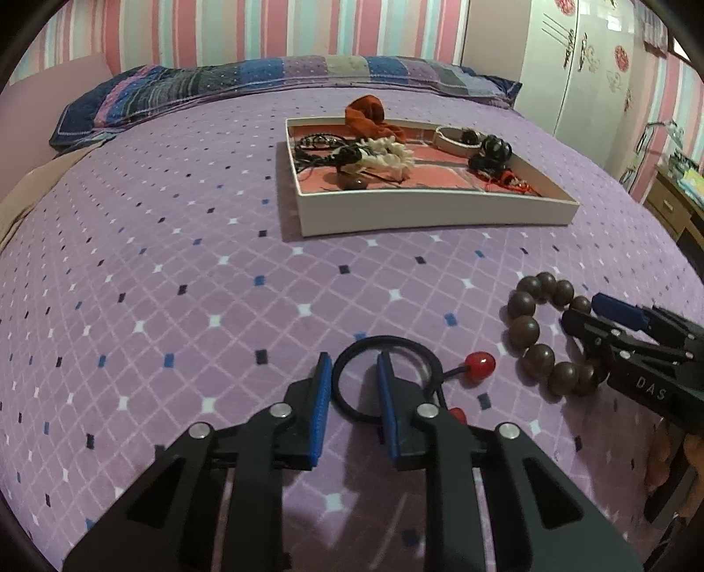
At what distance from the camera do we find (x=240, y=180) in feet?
0.83

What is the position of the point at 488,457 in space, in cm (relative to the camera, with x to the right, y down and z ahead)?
(3.8, 4.7, 5.8)

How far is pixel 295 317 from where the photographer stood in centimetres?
14.4

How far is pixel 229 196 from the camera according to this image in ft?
0.76

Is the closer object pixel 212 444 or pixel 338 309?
pixel 212 444

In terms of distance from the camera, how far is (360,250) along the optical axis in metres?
0.18

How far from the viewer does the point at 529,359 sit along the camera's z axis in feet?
0.39

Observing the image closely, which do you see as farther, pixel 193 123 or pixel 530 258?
pixel 193 123

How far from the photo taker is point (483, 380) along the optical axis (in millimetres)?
123

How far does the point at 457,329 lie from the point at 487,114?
3.155 ft

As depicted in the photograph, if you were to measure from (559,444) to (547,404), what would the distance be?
0.03 meters

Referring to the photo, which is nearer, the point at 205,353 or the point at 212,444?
the point at 212,444

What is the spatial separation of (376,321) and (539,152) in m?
0.66

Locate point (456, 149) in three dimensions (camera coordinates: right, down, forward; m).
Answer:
(0.153, -0.205, 0.340)

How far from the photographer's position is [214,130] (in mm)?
405

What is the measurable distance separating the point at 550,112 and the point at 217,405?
71.88 inches

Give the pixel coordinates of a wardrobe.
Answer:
(585, 66)

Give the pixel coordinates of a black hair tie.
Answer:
[409, 348]

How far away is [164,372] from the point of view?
0.11 metres
